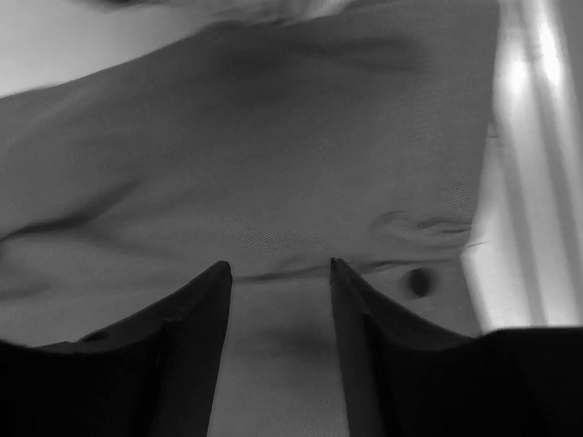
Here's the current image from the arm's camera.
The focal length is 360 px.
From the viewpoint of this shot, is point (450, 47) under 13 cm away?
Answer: No.
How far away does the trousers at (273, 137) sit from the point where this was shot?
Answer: Roughly 25.1 cm.
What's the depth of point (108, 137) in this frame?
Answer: Roughly 27.4 cm.
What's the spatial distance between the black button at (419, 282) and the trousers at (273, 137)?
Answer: Roughly 14.3 cm.
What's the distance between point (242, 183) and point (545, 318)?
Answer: Roughly 23.1 cm.
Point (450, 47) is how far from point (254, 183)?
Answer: Roughly 15.4 cm.
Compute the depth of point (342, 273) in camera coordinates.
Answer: Roughly 12.6 cm.
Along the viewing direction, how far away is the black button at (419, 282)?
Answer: Roughly 24.9 cm.
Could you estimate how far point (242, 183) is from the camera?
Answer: Roughly 26.0 cm.
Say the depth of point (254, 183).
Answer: Roughly 25.8 cm.
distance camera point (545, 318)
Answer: Roughly 24.5 cm.
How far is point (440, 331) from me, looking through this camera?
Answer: Roughly 7.7 cm.
